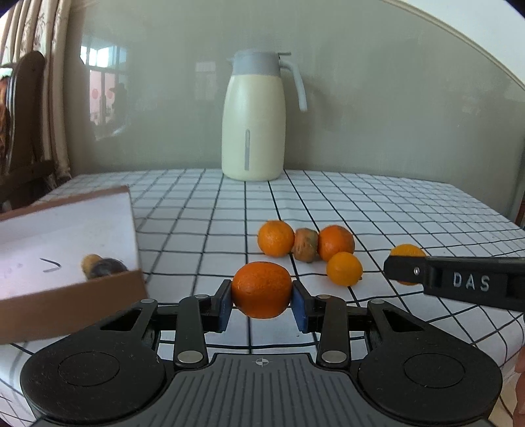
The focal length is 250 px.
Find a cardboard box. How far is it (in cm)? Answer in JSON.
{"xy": [72, 289], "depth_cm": 12.6}
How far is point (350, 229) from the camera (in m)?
0.32
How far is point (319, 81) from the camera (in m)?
0.52
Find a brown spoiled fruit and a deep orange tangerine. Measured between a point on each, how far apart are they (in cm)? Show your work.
Brown spoiled fruit: pixel (306, 244), depth ≈ 23.6 cm
Deep orange tangerine: pixel (262, 289), depth ≈ 12.8 cm
Offset in the image plane ≈ 4.6 cm
Depth offset = 23.6 - 12.8 = 10.8 cm
Distance = √(offset in the image plane² + depth offset²) = √(4.6² + 10.8²) = 11.7 cm
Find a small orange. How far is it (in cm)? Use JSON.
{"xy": [345, 268], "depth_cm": 20.7}
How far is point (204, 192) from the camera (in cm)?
42.2
